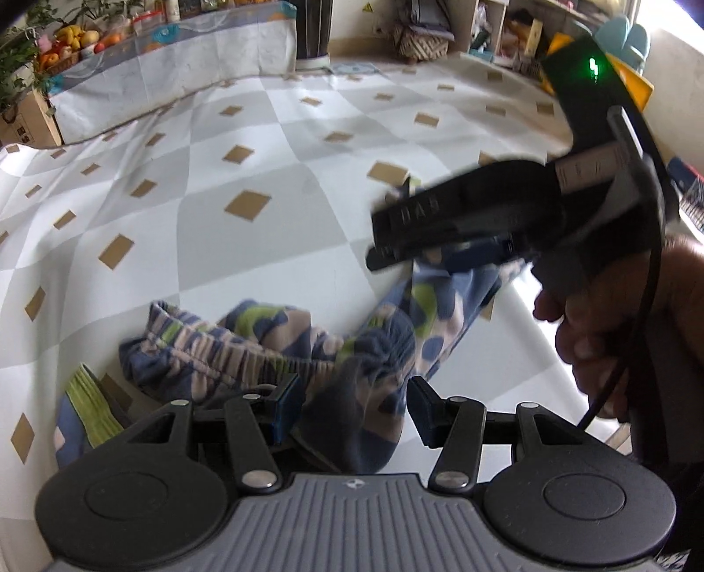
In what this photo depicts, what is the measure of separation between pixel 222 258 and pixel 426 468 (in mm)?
259

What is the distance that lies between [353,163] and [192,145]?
1.052ft

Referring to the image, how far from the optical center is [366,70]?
1.349 meters

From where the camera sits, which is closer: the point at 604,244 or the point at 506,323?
the point at 604,244

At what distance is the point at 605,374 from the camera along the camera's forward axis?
112 millimetres

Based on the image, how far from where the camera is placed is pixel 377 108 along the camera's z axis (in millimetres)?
594

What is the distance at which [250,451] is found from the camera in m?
0.070

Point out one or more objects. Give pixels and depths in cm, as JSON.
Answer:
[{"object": "checked desk", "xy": [247, 132], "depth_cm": 50.1}]

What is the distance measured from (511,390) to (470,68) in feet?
2.964

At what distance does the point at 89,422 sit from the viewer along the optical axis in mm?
188

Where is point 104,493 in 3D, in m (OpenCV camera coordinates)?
(-0.053, 0.040, 0.045)

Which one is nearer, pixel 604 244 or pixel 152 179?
pixel 604 244

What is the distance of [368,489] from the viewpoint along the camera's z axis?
2.32 inches

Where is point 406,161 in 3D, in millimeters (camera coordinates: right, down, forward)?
(69, -190, 400)

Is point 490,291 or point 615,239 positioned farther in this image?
point 490,291

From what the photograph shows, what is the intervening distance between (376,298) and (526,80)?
2.601 ft

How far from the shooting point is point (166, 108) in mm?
617

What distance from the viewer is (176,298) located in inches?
10.81
